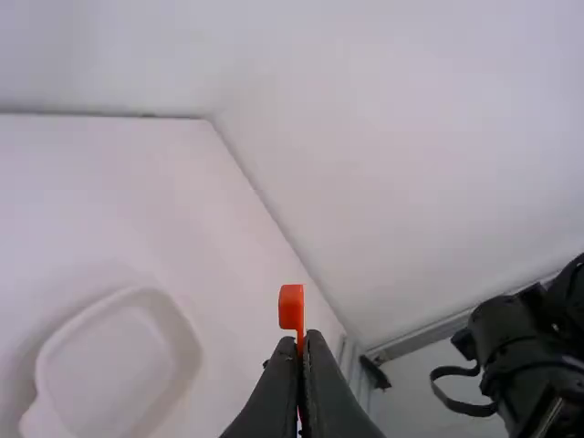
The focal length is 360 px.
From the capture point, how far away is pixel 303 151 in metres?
0.912

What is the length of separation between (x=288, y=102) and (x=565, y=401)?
83.0 centimetres

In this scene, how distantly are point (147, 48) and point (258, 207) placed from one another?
47.7 cm

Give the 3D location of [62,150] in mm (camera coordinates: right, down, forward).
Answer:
(-327, -100, 486)

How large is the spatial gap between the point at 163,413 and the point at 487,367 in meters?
0.334

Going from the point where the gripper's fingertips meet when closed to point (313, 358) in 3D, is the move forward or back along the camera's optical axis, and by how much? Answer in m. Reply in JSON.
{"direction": "back", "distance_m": 0.019}

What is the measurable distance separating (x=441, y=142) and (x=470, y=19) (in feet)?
0.859

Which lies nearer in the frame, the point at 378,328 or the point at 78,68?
the point at 78,68

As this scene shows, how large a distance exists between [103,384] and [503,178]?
2.792ft

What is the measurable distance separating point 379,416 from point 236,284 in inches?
21.99

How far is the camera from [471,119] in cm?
80.1

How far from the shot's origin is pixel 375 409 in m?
0.834

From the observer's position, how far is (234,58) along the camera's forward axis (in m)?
0.736

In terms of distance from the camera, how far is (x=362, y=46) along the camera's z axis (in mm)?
818

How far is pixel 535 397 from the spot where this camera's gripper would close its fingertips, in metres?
0.176

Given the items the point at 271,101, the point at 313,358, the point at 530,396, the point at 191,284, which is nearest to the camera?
the point at 313,358

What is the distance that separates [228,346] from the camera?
1.862 feet

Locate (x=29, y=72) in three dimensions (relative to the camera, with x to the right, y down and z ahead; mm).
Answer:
(-325, -181, 425)

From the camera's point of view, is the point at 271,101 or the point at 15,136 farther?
the point at 271,101

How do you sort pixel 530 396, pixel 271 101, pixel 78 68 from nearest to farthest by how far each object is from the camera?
pixel 530 396
pixel 78 68
pixel 271 101

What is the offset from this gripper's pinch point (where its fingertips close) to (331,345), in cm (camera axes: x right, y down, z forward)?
(7.8, 26.8, 78.1)

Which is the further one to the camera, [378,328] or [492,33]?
[378,328]

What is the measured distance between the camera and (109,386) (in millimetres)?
376

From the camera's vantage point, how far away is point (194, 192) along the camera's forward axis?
71.1 centimetres

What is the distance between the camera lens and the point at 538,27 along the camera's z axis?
0.731 meters

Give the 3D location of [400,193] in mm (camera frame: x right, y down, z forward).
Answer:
(247, -71, 878)

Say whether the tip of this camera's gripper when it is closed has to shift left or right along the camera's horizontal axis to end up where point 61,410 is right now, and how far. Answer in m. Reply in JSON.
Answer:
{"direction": "left", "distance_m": 0.223}
